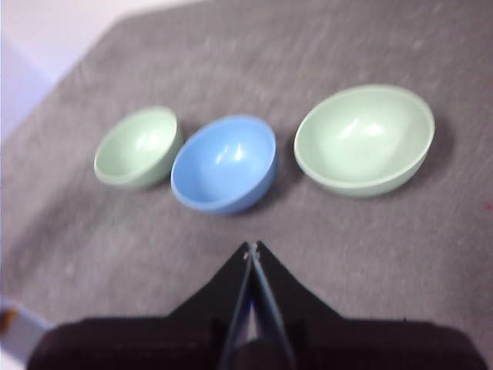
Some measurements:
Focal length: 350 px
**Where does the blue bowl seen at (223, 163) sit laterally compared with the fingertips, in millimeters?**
Left: 39 mm

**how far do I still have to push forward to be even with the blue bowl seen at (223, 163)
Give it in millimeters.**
Roughly 343 mm

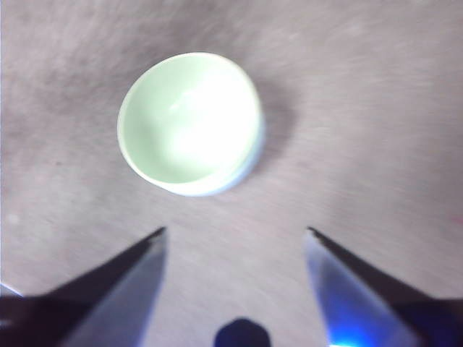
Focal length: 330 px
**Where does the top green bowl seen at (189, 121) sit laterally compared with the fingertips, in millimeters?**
Left: 57 mm

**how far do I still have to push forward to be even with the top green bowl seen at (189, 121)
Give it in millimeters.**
Roughly 278 mm

